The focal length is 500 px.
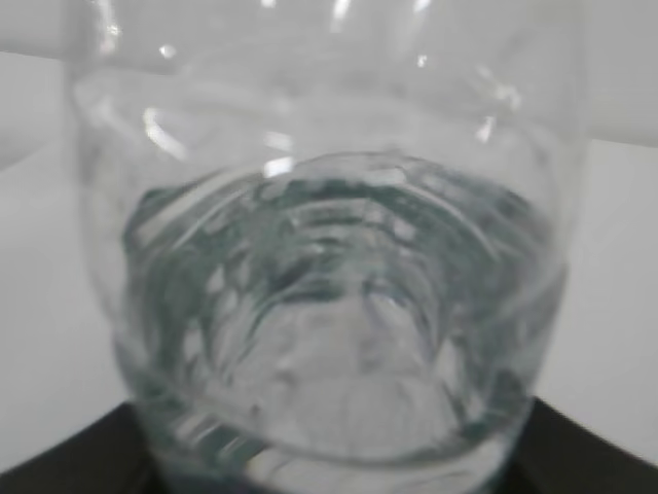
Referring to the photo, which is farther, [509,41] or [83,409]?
[509,41]

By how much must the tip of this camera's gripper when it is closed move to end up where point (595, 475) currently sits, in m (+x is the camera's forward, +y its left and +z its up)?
(-0.061, -0.033, -0.004)

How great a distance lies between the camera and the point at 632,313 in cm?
27.6

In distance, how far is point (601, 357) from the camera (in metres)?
0.253

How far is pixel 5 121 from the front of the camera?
1.494 ft

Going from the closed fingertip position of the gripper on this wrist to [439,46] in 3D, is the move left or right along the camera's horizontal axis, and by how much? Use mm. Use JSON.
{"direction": "right", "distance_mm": 84}

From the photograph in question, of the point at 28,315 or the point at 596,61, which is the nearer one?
the point at 28,315

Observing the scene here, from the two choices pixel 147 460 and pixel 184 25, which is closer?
pixel 147 460

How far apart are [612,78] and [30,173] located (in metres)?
0.460

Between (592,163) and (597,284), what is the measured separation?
0.145 m

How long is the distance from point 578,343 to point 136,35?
1.275 feet

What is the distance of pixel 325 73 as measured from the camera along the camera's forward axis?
15.45 inches

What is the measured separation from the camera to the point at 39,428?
222 mm

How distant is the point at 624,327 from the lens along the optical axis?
10.55 inches

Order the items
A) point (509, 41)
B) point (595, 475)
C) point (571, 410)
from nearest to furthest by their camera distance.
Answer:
point (595, 475) → point (571, 410) → point (509, 41)

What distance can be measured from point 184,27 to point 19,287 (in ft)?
0.772

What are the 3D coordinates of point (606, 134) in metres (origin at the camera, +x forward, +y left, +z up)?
(0.435, -0.235, 0.080)

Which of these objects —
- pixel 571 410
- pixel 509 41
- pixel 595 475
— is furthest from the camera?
pixel 509 41

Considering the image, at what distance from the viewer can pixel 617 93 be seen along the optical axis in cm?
41.0

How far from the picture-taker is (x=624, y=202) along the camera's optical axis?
35.9 centimetres

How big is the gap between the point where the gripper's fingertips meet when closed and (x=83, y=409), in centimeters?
16.6

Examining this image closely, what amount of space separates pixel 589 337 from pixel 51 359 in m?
0.273

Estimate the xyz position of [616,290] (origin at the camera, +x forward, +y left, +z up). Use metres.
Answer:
(0.290, -0.163, -0.036)

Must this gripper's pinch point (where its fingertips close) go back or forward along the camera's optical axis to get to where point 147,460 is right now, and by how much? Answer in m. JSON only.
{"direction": "back", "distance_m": 0.057}

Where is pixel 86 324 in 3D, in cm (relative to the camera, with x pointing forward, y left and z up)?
(27.1, 13.0, -5.2)

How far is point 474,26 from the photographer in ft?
1.245

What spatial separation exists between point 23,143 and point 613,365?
17.87 inches
